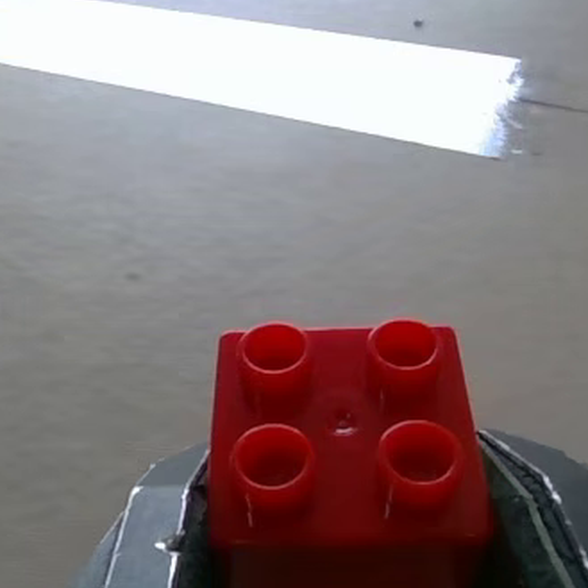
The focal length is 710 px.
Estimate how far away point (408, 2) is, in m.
0.258
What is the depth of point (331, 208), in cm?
17.4
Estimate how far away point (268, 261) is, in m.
0.162
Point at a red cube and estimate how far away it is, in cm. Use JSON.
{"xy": [351, 510], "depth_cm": 7.4}
